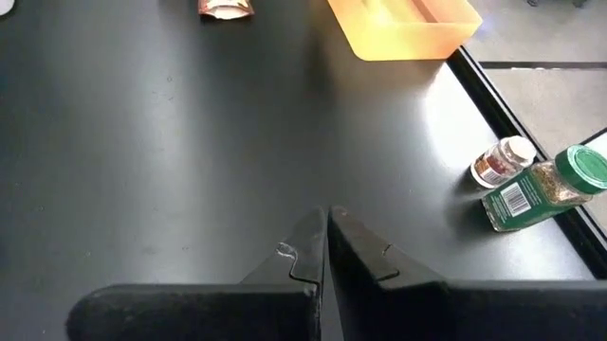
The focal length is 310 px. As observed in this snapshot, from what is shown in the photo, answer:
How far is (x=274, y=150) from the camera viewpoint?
337 mm

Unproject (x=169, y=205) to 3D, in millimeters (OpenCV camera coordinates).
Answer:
(-121, 33, 284)

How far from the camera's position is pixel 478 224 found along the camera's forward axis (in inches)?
13.45

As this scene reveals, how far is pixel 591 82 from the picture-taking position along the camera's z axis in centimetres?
210.6

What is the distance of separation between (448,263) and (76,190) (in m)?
0.361

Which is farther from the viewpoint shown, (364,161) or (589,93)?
(589,93)

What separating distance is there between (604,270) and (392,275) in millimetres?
425

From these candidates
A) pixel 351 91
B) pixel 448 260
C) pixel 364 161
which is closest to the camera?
pixel 448 260

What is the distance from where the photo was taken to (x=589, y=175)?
253mm

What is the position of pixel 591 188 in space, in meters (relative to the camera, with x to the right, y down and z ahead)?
(0.241, 0.016, 0.253)

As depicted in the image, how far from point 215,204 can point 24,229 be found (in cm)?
15.3

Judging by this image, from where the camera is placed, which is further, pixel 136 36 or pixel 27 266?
pixel 136 36

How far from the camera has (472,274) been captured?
311mm

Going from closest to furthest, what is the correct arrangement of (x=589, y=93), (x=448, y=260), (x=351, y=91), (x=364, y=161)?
(x=448, y=260)
(x=364, y=161)
(x=351, y=91)
(x=589, y=93)

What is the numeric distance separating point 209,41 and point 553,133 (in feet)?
6.767

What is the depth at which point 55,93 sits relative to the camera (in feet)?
1.053

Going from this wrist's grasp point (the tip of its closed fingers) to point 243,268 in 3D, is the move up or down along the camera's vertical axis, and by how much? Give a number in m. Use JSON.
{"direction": "down", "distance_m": 0.069}

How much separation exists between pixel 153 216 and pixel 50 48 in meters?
0.249

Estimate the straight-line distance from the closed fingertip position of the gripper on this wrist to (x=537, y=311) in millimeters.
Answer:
76

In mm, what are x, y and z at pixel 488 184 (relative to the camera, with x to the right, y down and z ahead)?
(222, 18, 361)

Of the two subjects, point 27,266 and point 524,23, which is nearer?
point 27,266

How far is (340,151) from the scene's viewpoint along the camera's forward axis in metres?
0.355

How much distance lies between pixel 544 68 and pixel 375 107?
2.394 m

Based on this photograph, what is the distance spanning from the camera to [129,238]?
26.4 centimetres

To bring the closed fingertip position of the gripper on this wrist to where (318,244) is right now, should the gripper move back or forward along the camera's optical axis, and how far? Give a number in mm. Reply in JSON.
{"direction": "back", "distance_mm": 35}

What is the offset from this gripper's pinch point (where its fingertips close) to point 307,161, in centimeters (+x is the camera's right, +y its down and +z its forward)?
(-0.3, -2.6, 23.0)

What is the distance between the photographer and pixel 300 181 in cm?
32.6
